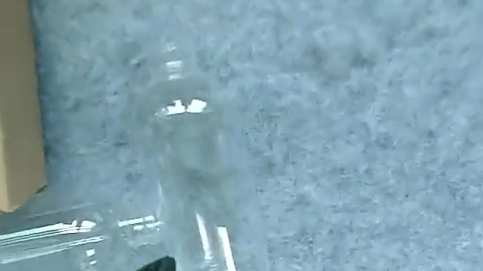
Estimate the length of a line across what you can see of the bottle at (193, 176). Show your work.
True size ~ 4.2 cm
Edges: (158, 184), (248, 166)
Size in pixels = sqrt((248 - 158)**2 + (184 - 166)**2) = 92 px
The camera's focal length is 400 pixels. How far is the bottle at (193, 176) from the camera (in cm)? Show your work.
Depth = focal length * true size / size in pixels = 400 * 4.2 / 92 = 18.3 cm
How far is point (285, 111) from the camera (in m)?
0.173
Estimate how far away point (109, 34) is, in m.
0.165
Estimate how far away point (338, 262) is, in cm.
19.3
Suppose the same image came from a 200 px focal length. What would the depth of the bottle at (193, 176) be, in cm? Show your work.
Depth = focal length * true size / size in pixels = 200 * 4.2 / 92 = 9.1 cm
